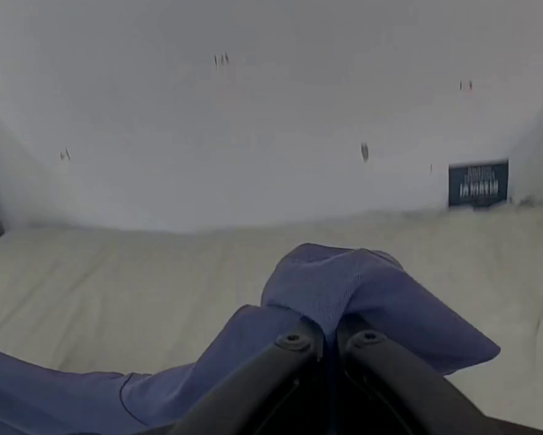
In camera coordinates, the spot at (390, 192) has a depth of 898 mm.
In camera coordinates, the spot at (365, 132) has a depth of 838 mm.
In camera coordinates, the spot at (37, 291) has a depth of 823 mm.
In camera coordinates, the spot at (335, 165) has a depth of 896 mm.
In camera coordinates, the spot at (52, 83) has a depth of 969 mm.
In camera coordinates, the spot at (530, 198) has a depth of 756 mm.
